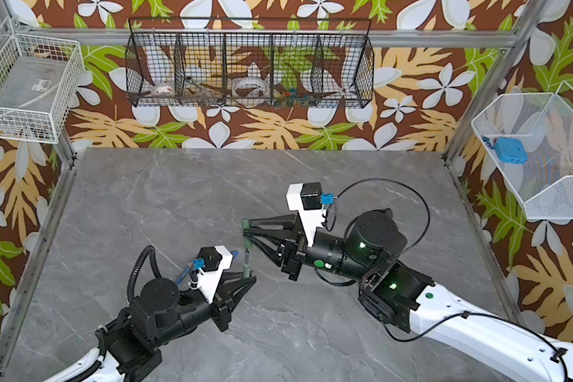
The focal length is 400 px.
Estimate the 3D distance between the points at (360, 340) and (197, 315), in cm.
41.8
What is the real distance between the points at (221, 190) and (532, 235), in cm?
76.4
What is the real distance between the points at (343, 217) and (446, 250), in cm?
60.5
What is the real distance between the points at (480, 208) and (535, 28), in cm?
47.4
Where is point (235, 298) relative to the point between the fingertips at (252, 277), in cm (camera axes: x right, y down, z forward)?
-3.2, 3.5, -1.9
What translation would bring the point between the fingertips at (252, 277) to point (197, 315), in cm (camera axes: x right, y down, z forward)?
-9.2, 4.7, -7.9
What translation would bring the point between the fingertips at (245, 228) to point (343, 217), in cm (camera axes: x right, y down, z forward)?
13.9, -2.2, -7.4
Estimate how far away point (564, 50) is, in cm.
83.6
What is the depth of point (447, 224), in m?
1.082
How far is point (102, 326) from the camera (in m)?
0.637
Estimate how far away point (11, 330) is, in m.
0.934
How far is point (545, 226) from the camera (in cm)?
87.4
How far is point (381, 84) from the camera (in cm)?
107.4
